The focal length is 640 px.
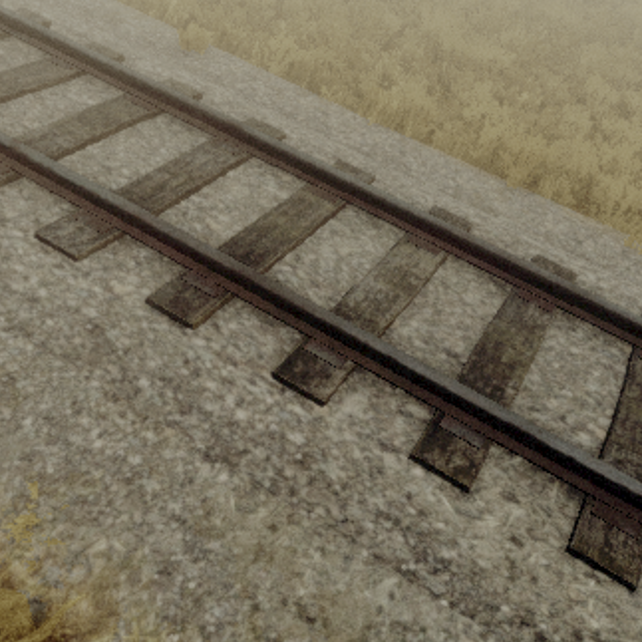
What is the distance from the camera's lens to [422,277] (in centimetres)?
484

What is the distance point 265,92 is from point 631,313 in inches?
178

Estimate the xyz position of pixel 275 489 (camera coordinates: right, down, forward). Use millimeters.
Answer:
(-242, 945, 3607)

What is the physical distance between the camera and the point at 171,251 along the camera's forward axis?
456 cm

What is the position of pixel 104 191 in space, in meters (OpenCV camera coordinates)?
(-1.53, -0.93, 4.67)

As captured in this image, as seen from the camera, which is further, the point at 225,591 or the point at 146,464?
the point at 146,464

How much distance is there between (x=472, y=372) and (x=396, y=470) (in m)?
0.95

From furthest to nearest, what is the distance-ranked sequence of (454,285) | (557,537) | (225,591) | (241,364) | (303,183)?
1. (303,183)
2. (454,285)
3. (241,364)
4. (557,537)
5. (225,591)

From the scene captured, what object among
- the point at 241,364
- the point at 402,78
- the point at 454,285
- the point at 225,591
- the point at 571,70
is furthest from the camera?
the point at 571,70

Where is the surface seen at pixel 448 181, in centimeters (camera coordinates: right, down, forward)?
(130, -141, 631)

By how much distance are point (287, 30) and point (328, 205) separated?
445 centimetres

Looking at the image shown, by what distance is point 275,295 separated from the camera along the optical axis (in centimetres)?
421

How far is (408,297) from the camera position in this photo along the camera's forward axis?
465cm

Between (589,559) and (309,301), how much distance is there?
225 centimetres

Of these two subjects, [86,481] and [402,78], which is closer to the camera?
[86,481]

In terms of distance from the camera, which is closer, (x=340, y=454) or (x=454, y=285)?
(x=340, y=454)

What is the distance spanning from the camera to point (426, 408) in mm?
4002

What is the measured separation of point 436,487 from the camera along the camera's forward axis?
360cm

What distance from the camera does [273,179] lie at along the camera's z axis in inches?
219

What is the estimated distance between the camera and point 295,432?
3755mm

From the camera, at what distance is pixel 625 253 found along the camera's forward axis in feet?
19.4

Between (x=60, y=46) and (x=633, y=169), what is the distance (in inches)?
256

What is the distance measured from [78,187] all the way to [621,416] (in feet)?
13.5
